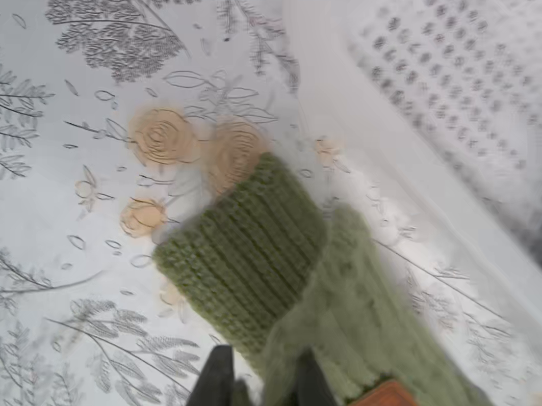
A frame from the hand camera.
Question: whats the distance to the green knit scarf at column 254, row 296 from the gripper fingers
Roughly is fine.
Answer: 82 mm

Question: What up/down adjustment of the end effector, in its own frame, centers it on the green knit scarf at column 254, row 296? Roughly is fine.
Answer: 49 mm down

